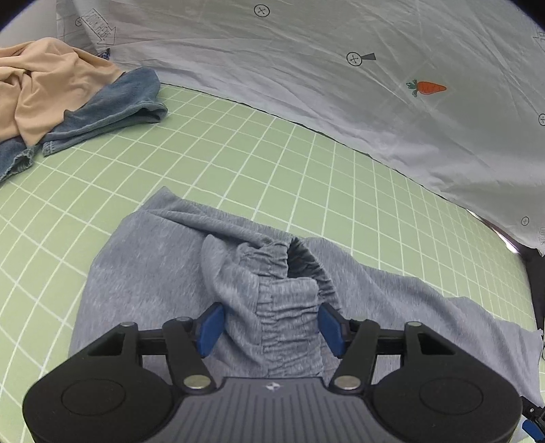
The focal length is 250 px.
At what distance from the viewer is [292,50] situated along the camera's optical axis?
361 millimetres

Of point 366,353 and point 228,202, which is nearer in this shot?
point 366,353

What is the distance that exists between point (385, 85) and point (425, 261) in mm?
313

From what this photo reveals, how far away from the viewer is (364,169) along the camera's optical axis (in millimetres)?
394

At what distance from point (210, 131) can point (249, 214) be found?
0.167 m

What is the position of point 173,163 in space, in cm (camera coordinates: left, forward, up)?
(11.8, 28.0, 10.3)

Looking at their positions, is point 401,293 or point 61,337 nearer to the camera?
point 61,337

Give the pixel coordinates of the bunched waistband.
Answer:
[289,306]

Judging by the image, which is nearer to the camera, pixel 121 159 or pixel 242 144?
pixel 121 159

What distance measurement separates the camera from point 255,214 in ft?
0.882

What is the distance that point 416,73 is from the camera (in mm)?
310

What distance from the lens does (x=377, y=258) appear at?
0.927ft

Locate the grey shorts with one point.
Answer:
(163, 272)

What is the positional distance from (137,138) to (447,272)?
0.483 m

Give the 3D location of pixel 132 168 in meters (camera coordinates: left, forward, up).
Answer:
(0.165, 0.260, 0.095)

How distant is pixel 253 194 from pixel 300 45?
1.054ft

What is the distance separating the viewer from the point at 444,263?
0.323 m

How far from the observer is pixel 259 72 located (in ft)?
1.323

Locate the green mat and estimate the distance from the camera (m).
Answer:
(238, 143), 0.337 m

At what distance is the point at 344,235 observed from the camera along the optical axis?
288 mm
